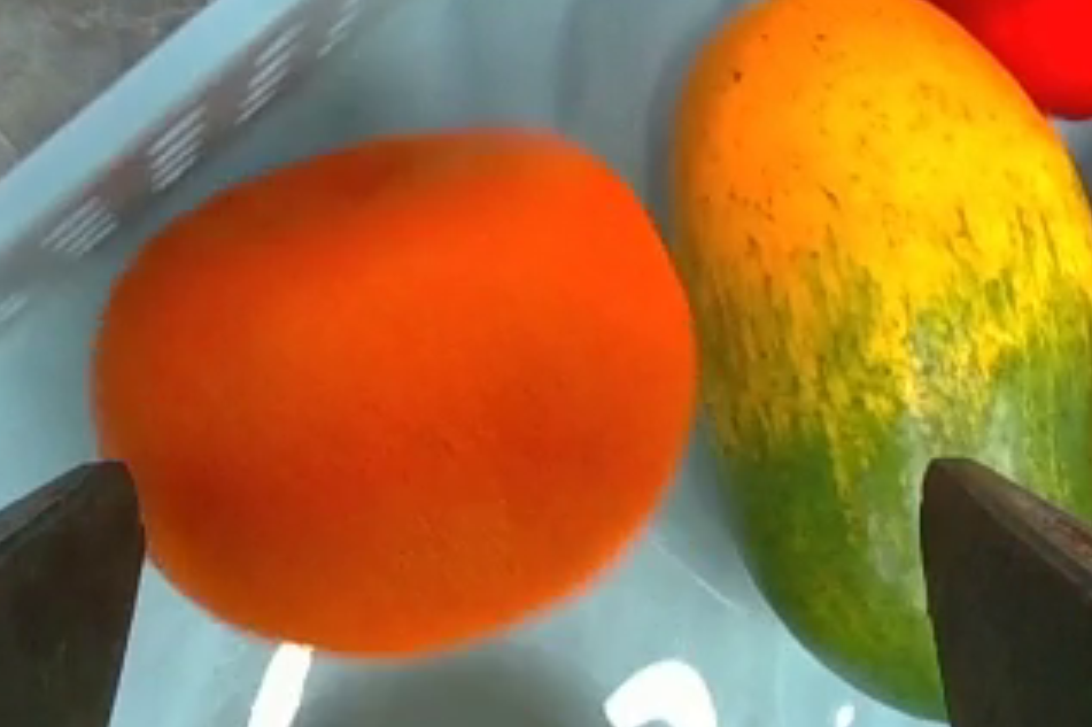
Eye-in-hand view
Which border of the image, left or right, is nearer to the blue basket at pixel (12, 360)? left
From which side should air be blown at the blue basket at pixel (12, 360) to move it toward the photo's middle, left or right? left
